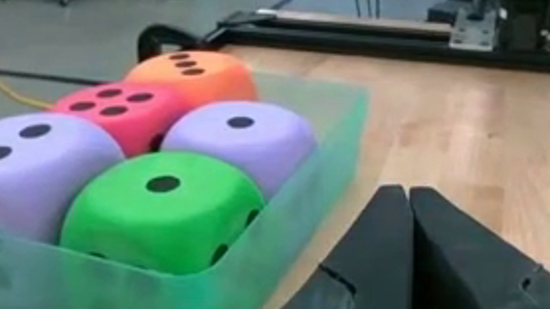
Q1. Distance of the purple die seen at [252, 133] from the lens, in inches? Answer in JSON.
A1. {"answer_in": 14.7}

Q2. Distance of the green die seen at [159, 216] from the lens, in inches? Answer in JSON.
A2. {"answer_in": 11.6}

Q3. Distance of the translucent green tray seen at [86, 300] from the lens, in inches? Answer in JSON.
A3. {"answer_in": 11.8}

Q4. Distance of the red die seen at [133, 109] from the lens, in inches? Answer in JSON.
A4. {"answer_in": 15.5}

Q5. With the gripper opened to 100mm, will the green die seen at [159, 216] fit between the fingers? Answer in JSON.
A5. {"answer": true}

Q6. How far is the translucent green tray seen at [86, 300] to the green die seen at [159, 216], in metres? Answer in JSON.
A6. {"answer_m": 0.054}

